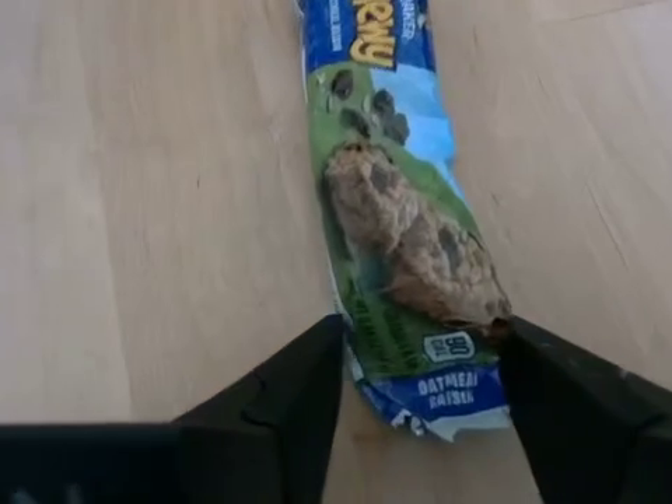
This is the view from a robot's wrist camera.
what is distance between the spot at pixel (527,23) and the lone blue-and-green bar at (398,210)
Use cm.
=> 9.5 centimeters
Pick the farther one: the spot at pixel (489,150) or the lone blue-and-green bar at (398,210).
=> the spot at pixel (489,150)
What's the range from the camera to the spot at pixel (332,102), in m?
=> 0.111 meters
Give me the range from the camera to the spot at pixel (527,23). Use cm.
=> 14.4 centimeters
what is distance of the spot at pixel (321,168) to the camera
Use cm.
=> 10.6 centimeters
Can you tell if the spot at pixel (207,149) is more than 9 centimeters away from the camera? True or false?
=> true
